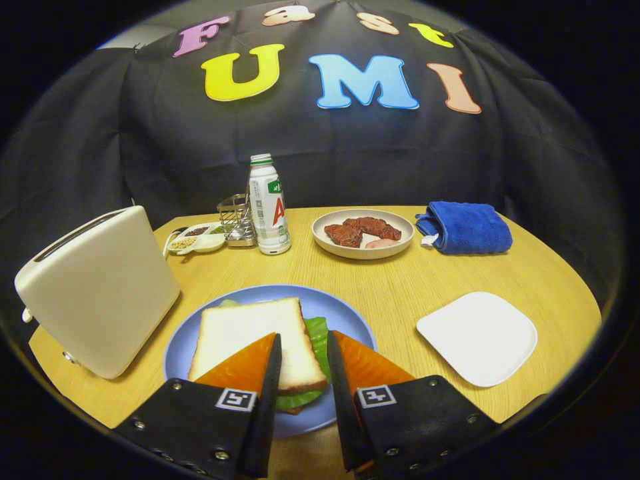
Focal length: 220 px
Pixel <297, 129> sits 60.1 centimeters from the camera.
Pixel <323, 145> sits 62.8 centimeters from the camera.
Pixel <373, 283> sits 31.2 centimeters from the camera.
Pixel <321, 262> sits 38.0 centimeters from the camera.
Pixel <353, 345> sits 11.6 centimeters from the camera.
Pixel <232, 249> sits 43.6 centimeters from the camera.
Measured from the camera, pixel <179, 339> is 16.0 centimeters away.
